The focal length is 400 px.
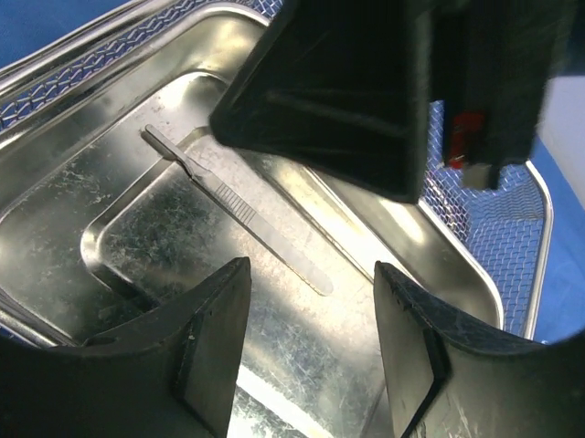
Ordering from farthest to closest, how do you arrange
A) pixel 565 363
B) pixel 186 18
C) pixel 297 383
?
pixel 297 383 > pixel 186 18 > pixel 565 363

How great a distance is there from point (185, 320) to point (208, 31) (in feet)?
0.459

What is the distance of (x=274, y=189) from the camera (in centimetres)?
21.6

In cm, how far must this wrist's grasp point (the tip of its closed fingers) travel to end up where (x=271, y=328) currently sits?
6.1

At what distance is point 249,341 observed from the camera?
0.189 m

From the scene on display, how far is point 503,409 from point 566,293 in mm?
434

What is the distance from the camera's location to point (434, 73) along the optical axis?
8.5cm

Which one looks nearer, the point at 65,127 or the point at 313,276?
the point at 65,127

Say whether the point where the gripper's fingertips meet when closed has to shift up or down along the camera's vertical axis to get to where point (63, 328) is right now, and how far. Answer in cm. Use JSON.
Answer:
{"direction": "down", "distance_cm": 2.1}

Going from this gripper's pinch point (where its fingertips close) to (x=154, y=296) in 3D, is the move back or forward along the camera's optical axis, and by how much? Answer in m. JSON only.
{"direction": "forward", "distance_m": 0.019}

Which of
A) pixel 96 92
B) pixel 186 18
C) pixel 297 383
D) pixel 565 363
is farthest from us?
pixel 297 383

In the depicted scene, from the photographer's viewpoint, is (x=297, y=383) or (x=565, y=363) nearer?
(x=565, y=363)

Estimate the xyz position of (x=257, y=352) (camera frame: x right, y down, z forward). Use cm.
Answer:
(-1.7, 6.4, 18.9)

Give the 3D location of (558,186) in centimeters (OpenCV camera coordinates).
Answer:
(31.9, -3.9, 45.0)

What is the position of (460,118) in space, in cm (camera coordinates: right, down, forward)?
(3.8, -2.3, 8.8)

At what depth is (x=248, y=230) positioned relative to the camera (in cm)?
20.1

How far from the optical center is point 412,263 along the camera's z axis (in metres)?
0.247

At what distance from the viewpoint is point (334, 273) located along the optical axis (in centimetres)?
22.5

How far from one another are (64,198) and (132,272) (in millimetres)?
38

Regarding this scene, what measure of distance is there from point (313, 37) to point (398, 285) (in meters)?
0.070

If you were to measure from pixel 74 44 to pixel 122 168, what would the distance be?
0.066 metres

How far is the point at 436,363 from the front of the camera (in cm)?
7.0

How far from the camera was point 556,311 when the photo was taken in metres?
0.373

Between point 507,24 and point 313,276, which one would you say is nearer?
point 507,24

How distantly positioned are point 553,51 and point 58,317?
0.551 feet

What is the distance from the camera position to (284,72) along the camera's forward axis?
108mm

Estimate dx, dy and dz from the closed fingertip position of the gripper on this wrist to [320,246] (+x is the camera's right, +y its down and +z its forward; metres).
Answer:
(0.009, -0.003, 0.075)
